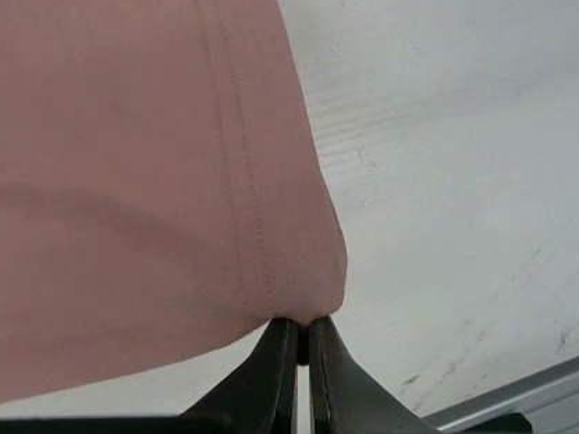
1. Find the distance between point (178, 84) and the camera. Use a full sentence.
From the lens, point (178, 84) is about 215 millimeters away.
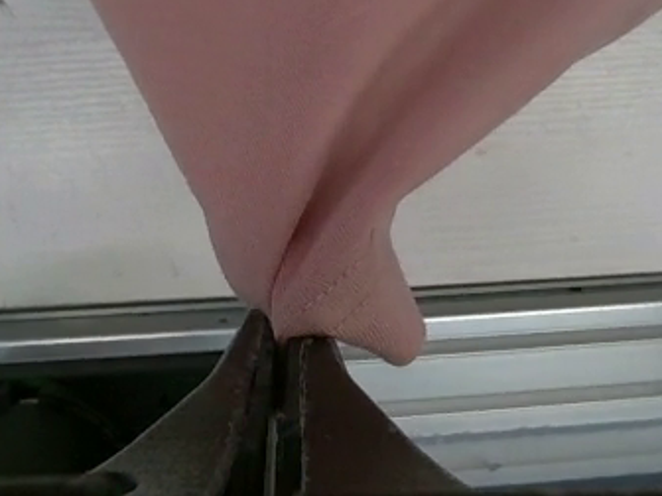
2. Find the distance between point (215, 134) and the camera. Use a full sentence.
From the lens, point (215, 134) is about 229 millimeters away.
